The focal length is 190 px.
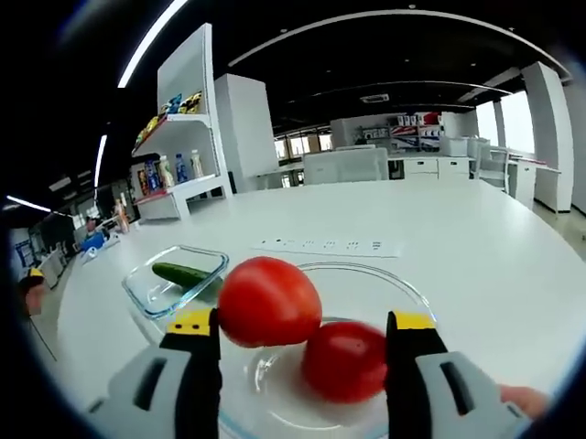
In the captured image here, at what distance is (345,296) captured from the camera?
0.216 m

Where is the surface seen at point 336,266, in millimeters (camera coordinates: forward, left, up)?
(280, -47, -69)

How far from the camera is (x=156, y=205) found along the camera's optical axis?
874 millimetres

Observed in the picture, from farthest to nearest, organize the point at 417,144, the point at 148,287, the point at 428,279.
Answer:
the point at 417,144
the point at 148,287
the point at 428,279

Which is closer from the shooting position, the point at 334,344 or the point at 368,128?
the point at 334,344

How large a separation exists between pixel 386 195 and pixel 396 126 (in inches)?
258.52

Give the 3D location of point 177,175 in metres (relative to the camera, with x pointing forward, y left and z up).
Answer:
(1.064, 0.858, 0.303)

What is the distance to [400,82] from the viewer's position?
139.42 inches

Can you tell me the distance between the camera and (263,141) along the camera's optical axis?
308.2 centimetres

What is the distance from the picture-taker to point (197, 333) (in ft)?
0.228

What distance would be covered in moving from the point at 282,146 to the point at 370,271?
20.351ft

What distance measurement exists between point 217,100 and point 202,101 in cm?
211.1

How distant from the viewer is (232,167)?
2749 mm

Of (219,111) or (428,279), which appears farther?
(219,111)

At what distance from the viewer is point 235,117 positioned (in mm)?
2468

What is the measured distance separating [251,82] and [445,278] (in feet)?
12.238

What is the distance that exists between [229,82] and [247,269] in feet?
10.642

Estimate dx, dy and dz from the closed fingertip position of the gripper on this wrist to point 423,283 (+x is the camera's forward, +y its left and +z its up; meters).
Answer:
(0.074, -0.138, -0.024)

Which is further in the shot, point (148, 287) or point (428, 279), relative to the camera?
point (148, 287)

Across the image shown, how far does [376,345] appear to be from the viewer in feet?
0.295

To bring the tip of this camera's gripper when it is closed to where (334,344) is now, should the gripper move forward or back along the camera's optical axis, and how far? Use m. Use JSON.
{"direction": "back", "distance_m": 0.031}

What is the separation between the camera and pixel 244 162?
268.9 centimetres

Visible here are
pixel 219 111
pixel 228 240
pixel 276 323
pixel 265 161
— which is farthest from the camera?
pixel 265 161

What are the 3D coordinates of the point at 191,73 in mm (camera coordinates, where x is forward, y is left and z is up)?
(837, 759, 983)

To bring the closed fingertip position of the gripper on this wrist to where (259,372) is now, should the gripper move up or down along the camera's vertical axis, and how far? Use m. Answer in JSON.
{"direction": "down", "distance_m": 0.085}

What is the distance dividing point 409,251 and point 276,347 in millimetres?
237

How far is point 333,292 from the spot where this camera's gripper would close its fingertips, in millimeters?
110
